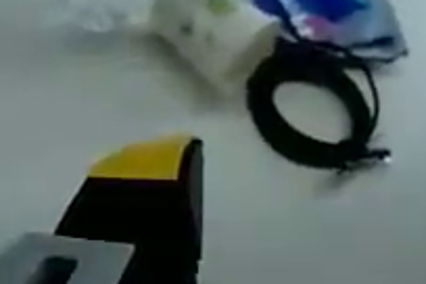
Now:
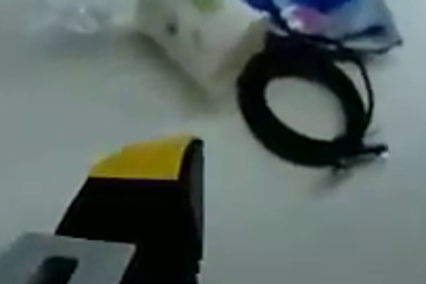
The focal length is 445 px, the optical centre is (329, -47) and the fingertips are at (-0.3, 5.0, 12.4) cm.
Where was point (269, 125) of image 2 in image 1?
[276, 127]
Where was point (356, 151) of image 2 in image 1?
[360, 155]
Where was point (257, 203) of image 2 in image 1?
[262, 201]
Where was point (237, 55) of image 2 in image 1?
[247, 58]
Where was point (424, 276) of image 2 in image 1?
[423, 277]
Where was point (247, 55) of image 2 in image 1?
[257, 59]
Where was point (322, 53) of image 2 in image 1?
[331, 60]
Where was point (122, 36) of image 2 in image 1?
[136, 36]
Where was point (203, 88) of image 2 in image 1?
[214, 86]
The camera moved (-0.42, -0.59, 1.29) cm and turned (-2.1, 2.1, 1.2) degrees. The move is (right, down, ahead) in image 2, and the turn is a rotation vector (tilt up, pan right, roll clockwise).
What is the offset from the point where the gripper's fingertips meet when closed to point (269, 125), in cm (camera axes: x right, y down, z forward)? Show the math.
In image 1: (276, 127)
Lens distortion: large, but it has little effect on this depth
Without the rotation = (276, 127) rotated by (2.1, -2.1, -1.2) degrees = (264, 110)
Parallax in y = 110 - 125 = -15 px
Pixels from centre = 110 - (-47) = 157 px
Depth = (focal length * move down - pixels from centre * move ahead) / parallax = (445 * (-0.59) - 157 * 1.29) / (-15) = (-262.55 - 202.53) / (-15) = -465.08 / (-15) = 31.0 cm
Right of the camera: about -4.5 cm
Down from the camera: about 12.8 cm
Offset = (right, down, depth) - fingertips = (-4.5, 12.8, 31.0) - (-0.3, 5.0, 12.4) = (-4.2, 7.8, 18.6) cm
Is that point where the fingertips would close? no
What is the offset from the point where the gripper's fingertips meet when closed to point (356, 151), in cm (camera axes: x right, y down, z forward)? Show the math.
In image 1: (360, 155)
Lens distortion: large, but it has little effect on this depth
Without the rotation = (360, 155) rotated by (2.1, -2.1, -1.2) degrees = (347, 135)
Parallax in y = 135 - 151 = -16 px
Pixels from centre = 135 - (-47) = 182 px
Depth = (focal length * move down - pixels from centre * move ahead) / parallax = (445 * (-0.59) - 182 * 1.29) / (-16) = (-262.55 - 234.78) / (-16) = -497.33 / (-16) = 31.1 cm
Right of the camera: about 2.0 cm
Down from the camera: about 14.9 cm
Offset = (right, down, depth) - fingertips = (2.0, 14.9, 31.1) - (-0.3, 5.0, 12.4) = (2.3, 9.9, 18.7) cm
Is that point where the fingertips would close? no
